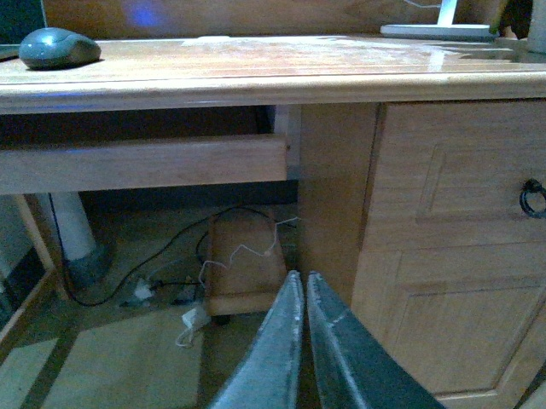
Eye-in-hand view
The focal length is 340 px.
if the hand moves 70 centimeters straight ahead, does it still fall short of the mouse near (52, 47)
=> no
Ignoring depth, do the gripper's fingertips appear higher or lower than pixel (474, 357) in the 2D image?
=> higher
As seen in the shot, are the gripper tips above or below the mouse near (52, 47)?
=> below
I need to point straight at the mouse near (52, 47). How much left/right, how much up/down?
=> 24.8 centimeters left and 3.9 centimeters up
